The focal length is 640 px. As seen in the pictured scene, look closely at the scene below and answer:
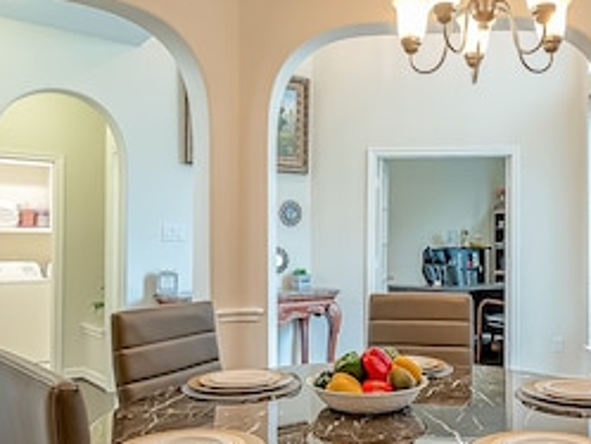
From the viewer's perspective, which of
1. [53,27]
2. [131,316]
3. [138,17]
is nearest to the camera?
[131,316]

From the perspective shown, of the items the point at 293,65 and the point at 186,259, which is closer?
the point at 293,65

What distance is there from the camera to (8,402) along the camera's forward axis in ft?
3.73

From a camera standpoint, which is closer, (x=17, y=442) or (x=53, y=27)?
(x=17, y=442)

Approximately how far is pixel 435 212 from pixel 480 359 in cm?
162

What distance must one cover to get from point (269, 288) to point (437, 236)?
12.4ft

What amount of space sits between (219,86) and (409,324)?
1509 mm

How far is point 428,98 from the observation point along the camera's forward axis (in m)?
5.41

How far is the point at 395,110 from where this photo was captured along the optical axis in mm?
5482

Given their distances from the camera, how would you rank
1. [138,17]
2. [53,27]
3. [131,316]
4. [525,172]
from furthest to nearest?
[525,172] > [53,27] > [138,17] > [131,316]

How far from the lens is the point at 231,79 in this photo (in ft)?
10.7

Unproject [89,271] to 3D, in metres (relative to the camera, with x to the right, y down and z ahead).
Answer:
(-1.71, 0.43, 5.62)

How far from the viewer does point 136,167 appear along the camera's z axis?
4.68 m

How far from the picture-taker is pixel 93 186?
5608mm

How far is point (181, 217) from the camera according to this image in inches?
194

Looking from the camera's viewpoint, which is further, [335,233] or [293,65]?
[335,233]

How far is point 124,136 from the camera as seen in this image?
4.62m

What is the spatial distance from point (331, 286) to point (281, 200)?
854mm

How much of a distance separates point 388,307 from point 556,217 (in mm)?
2911

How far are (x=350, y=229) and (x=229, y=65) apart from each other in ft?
8.25

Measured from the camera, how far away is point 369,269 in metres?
5.43

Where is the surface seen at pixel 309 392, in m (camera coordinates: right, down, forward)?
(0.05, 0.52, 1.93)

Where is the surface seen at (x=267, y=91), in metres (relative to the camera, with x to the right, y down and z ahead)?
(-0.12, -0.64, 3.24)
